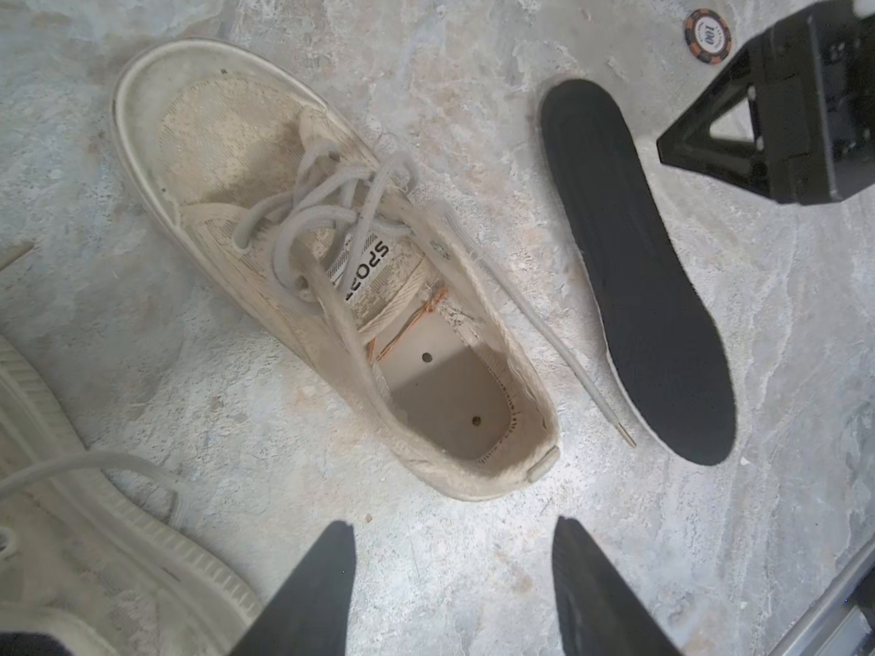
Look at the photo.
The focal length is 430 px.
If the photo were rotated 90 degrees counterclockwise, would the shoe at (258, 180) appear below or above the black insole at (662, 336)?
Below

Quick one, camera's view: which side of the black insole is farther from the gripper, right or left?
Right

If I tell a helper to swap the poker chip at (709, 38) with the shoe, in which direction would they carry the shoe across the image, right or left?
Right

Which way should the poker chip at (709, 38) slide to reach the nearer side edge of the photo, right or left?
Right

Tearing strips off a print of this image starting at its top, which of the black insole or the shoe is torn away first?
The shoe

